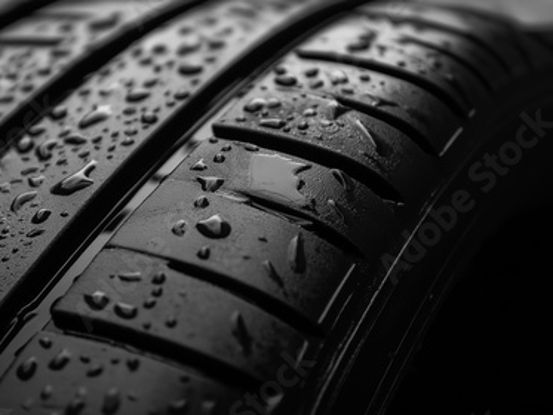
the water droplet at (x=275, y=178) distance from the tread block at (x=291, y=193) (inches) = 0.2
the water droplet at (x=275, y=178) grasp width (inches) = 0.3
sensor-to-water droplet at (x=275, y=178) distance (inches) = 8.3
